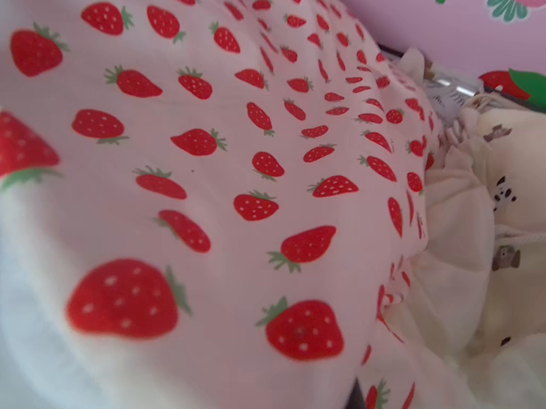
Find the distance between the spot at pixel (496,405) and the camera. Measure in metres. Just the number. 0.233
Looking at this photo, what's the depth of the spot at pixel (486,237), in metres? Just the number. 0.276
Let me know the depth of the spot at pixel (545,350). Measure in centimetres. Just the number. 22.5
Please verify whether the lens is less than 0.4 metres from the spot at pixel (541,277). yes
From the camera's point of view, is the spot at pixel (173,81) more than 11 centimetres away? yes
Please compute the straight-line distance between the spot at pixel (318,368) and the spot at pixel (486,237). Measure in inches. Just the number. 9.9
